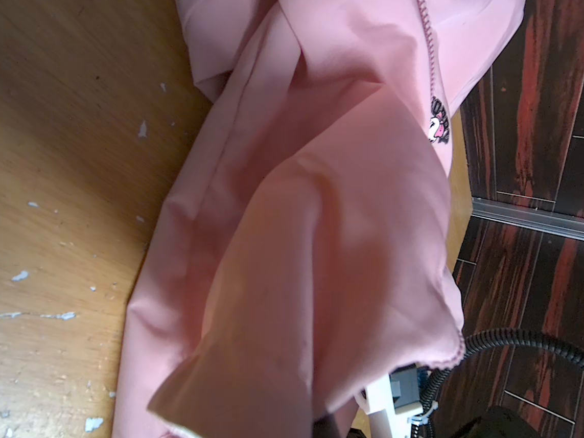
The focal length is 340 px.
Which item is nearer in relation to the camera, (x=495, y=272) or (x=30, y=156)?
(x=30, y=156)

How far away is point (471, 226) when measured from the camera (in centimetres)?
84.3

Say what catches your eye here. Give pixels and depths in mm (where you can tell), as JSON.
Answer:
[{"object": "pink fabric", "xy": [321, 164]}, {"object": "pink zipper teeth", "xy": [422, 4], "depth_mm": 160}]

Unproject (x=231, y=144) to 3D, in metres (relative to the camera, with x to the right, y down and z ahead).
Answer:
(-0.028, -0.033, 0.165)

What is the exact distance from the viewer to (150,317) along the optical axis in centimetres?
16.9

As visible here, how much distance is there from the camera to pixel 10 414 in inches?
5.44

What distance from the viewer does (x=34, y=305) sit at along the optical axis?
136 millimetres

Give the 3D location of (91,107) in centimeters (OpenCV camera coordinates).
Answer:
(-7.9, -4.1, 13.7)

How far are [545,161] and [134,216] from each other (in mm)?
710

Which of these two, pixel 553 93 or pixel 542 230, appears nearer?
pixel 553 93

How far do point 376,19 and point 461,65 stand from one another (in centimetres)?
15.1

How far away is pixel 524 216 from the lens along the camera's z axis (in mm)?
778

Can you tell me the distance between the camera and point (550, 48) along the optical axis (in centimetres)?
43.6

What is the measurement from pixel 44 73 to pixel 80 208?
4.9 centimetres

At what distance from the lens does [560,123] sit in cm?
52.7

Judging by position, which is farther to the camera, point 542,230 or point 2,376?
point 542,230

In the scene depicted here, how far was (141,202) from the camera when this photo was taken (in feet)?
0.529

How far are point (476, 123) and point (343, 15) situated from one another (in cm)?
56.2
